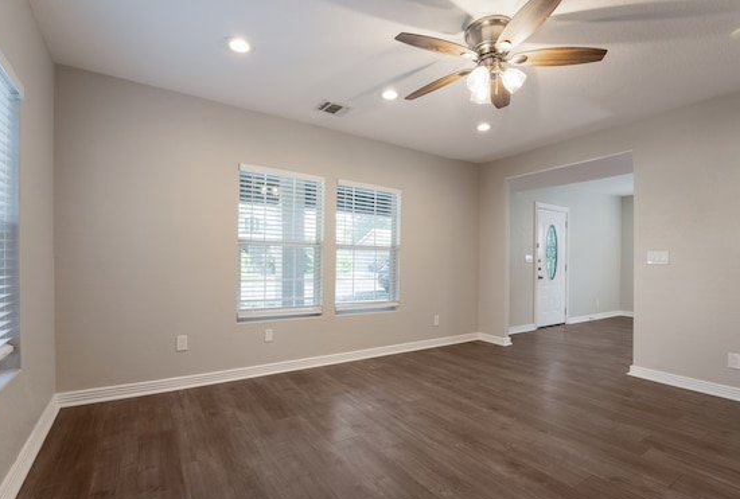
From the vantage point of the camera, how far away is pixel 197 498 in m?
1.72

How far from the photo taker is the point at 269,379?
3.41m

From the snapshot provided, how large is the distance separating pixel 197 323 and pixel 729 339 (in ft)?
15.6

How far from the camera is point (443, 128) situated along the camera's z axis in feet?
12.9

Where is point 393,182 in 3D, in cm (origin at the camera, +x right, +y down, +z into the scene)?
(31, -86, 453)

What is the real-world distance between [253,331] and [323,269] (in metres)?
0.98

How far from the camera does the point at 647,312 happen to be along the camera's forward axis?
3539 millimetres

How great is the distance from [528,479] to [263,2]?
3.04m

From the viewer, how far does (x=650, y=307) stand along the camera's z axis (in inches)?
139

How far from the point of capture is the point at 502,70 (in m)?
2.22

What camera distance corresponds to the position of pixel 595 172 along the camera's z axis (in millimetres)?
4556

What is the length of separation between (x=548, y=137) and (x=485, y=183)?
128 cm

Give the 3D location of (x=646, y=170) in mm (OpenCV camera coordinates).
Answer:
(2823, -807, 3582)

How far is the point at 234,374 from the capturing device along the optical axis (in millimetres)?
3400

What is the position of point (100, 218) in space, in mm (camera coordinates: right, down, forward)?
(-2181, -248, 2887)

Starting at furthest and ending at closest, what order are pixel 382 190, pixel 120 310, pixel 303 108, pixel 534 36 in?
pixel 382 190 → pixel 303 108 → pixel 120 310 → pixel 534 36

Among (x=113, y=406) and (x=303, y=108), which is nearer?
(x=113, y=406)

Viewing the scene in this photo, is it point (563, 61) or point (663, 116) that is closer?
point (563, 61)

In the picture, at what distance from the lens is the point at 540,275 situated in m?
6.21

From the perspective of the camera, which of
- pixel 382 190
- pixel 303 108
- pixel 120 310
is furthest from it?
pixel 382 190

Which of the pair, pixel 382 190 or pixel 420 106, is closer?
pixel 420 106

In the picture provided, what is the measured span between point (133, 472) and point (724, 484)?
3178mm

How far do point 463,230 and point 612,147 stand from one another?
6.75 feet
